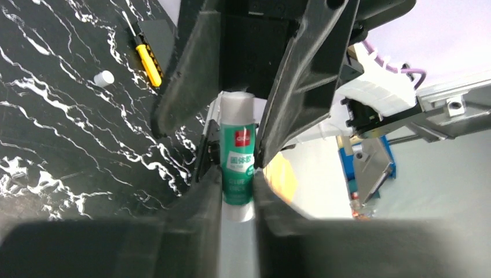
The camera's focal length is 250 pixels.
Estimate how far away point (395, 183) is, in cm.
257.8
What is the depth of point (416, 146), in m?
2.680
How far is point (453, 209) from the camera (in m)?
2.267
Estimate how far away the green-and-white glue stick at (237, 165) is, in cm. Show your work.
Actual size ≈ 6.9 cm
Edges: (237, 92), (237, 221)
Size in the image = 221 − 92 = 129 px
Distance from the camera = focal length × actual size / size in the image = 250 × 6.9 / 129 = 13.4 cm
